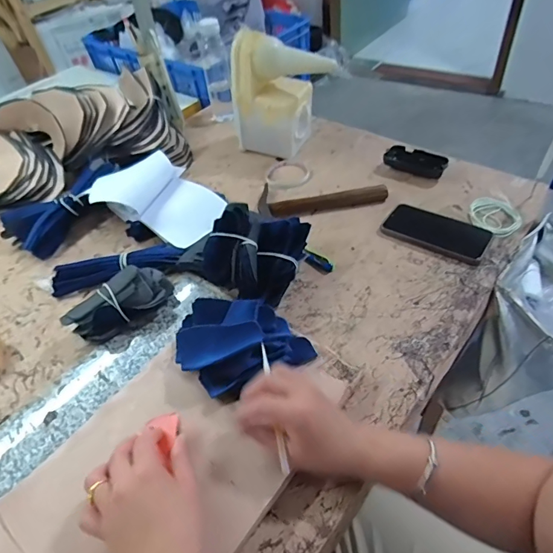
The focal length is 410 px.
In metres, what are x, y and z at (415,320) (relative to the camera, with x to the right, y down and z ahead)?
(0.182, 0.058, 0.539)

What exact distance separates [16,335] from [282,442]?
0.429 meters

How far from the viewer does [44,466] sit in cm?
42.9

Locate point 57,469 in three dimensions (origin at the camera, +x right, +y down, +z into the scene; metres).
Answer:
(-0.227, 0.200, 0.426)

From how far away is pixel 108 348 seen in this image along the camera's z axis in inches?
20.99

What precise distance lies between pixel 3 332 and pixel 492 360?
724 millimetres

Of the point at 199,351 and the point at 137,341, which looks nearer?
the point at 199,351

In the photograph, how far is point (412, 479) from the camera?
0.383 m

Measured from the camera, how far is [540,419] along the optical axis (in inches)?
43.68

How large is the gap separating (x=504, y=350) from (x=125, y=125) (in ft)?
2.534

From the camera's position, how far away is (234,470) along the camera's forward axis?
40.8cm

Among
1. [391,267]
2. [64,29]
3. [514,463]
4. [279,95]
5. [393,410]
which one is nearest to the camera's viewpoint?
[514,463]

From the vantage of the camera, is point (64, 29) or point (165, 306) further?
point (64, 29)

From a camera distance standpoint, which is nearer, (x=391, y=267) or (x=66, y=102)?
(x=391, y=267)

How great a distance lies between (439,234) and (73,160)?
0.668 meters

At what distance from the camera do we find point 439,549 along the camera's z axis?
1.617 ft

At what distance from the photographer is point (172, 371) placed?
0.490 metres

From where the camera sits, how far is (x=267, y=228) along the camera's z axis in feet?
1.926

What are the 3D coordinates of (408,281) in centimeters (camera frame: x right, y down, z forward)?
(18.8, 0.8, 58.8)

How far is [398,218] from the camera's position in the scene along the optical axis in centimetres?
66.8

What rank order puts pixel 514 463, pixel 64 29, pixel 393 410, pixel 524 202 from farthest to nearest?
pixel 64 29
pixel 524 202
pixel 393 410
pixel 514 463

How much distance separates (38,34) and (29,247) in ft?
5.500

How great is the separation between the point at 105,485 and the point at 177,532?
0.077 m
